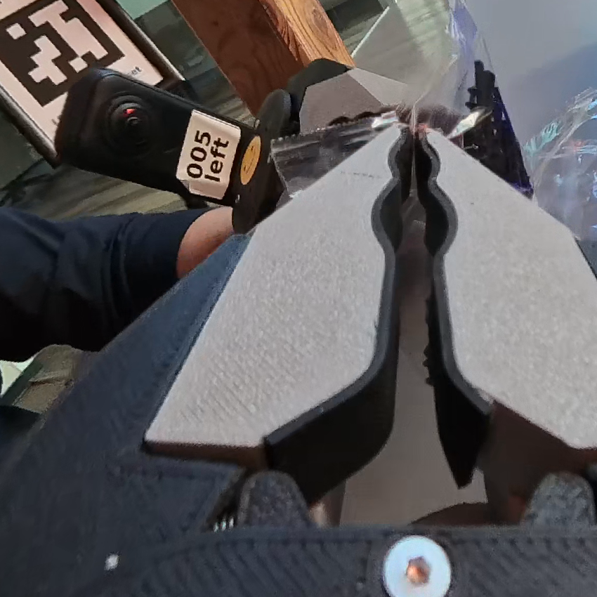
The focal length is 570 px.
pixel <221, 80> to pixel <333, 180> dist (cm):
495
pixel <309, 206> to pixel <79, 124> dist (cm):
18
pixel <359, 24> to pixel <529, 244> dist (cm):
484
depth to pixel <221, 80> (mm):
4660
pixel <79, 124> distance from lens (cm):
25
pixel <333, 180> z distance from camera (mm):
109
